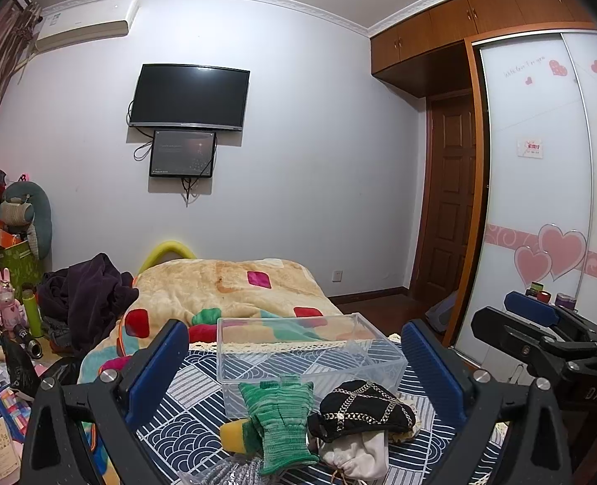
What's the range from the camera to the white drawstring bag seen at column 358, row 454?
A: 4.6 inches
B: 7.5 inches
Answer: B
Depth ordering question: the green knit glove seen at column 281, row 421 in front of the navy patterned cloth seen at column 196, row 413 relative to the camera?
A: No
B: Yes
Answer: B
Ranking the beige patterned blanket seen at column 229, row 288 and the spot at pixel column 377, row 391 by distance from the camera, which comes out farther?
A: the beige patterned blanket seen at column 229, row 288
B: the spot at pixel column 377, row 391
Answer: A
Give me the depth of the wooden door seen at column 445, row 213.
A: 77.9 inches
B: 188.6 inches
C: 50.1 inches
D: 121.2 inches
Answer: A
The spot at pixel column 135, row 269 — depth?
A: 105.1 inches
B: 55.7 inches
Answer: B
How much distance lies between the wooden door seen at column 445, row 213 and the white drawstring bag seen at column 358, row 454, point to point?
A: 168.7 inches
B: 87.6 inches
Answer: B
